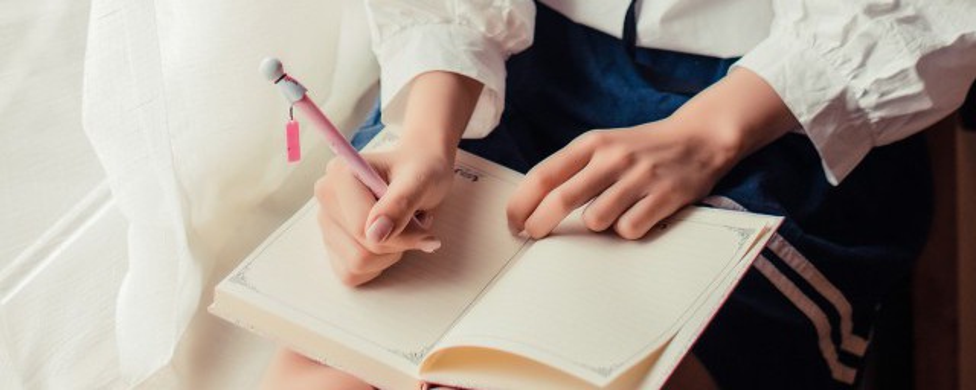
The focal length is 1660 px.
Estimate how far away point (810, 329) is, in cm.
104.5
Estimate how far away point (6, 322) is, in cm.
96.4
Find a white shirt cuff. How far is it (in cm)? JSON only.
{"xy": [815, 101], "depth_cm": 102.0}
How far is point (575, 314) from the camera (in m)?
0.914
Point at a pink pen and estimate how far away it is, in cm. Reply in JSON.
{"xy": [325, 127], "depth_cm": 92.8}
